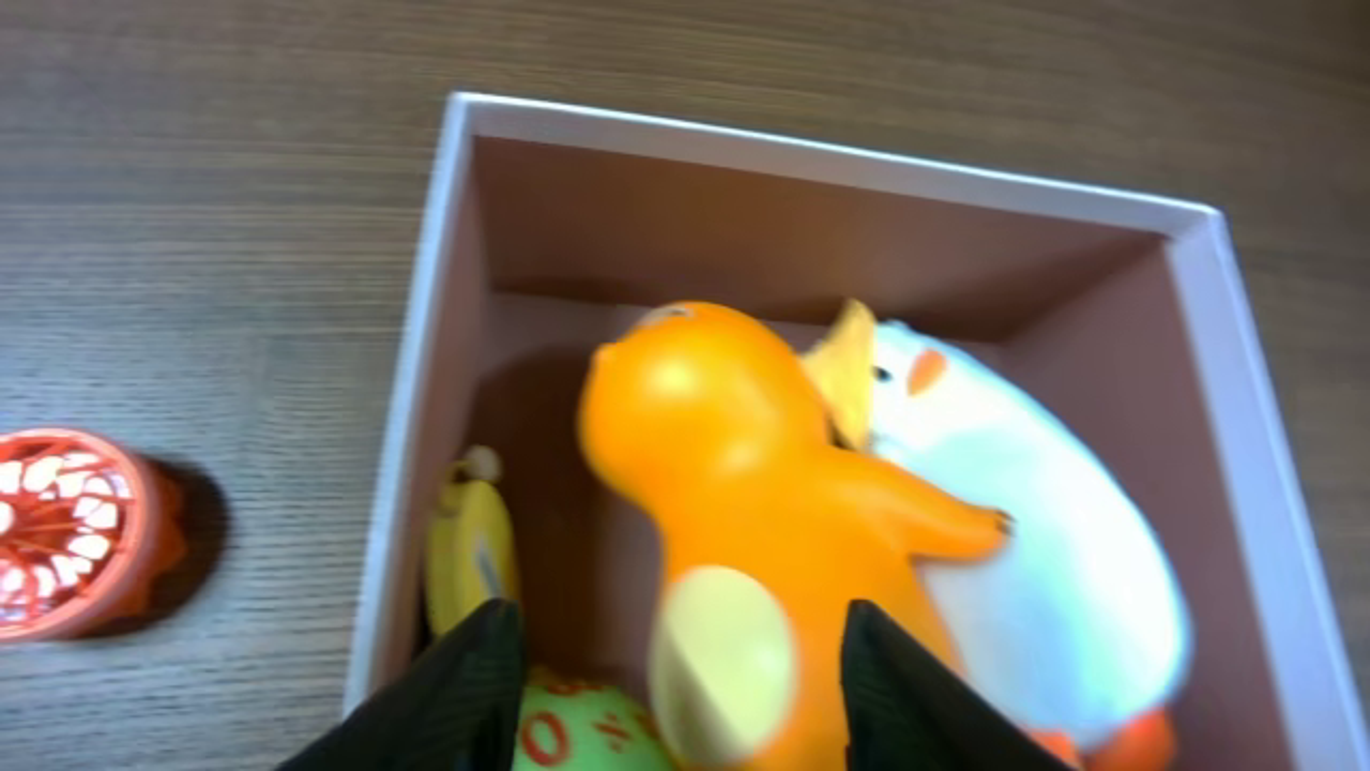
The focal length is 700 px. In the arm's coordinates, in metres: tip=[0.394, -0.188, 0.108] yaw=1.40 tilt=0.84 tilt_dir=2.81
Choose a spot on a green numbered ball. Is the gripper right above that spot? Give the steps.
Green numbered ball: pixel (587, 729)
Spot straight below the gripper: (606, 643)
Offset right in the picture ≈ -0.008 m
Offset up in the picture ≈ -0.018 m
Picture right, in the arm's axes = (cos(yaw), sin(yaw)) = (cos(1.40), sin(1.40)) = (0.170, 0.985)
Picture up, in the arm's axes = (-sin(yaw), cos(yaw)) = (-0.985, 0.170)
Move = offset right · picture right + offset up · picture up = -0.008 · (0.170, 0.985) + (-0.018) · (-0.985, 0.170) = (0.016, -0.011) m
Goal = tip + move = (0.394, -0.188) + (0.016, -0.011) = (0.410, -0.199) m
Distance to move = √(0.016² + (-0.011)²) = 0.019 m
Lined up (within 0.02 m)? 0.019 < 0.02, so yes
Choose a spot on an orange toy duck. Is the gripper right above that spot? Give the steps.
Orange toy duck: pixel (797, 521)
Spot straight below the gripper: (606, 643)
Offset right in the picture ≈ 0.035 m
Offset up in the picture ≈ 0.026 m
Picture right, in the arm's axes = (cos(yaw), sin(yaw)) = (cos(1.40), sin(1.40)) = (0.170, 0.985)
Picture up, in the arm's axes = (-sin(yaw), cos(yaw)) = (-0.985, 0.170)
Move = offset right · picture right + offset up · picture up = 0.035 · (0.170, 0.985) + 0.026 · (-0.985, 0.170) = (-0.020, 0.039) m
Goal = tip + move = (0.394, -0.188) + (-0.020, 0.039) = (0.374, -0.149) m
Distance to move = √((-0.020)² + 0.039²) = 0.044 m
Lined up (within 0.02 m)? 0.044 ≥ 0.02, so no
